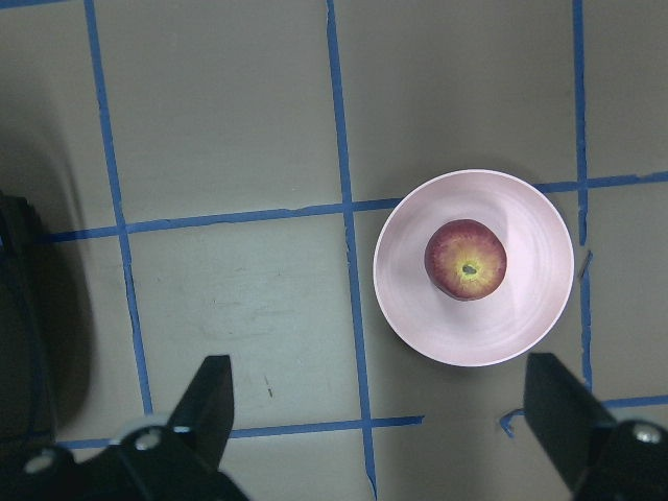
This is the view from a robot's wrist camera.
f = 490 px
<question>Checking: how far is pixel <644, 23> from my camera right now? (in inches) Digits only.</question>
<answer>18.7</answer>
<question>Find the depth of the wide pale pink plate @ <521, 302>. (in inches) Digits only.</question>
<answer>20.0</answer>
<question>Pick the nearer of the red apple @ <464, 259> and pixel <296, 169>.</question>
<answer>red apple @ <464, 259></answer>
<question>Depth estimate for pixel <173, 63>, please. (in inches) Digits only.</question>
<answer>19.4</answer>
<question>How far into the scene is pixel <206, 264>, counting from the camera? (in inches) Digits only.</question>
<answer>20.5</answer>
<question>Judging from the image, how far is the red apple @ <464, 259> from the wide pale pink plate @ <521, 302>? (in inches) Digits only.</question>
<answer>4.5</answer>
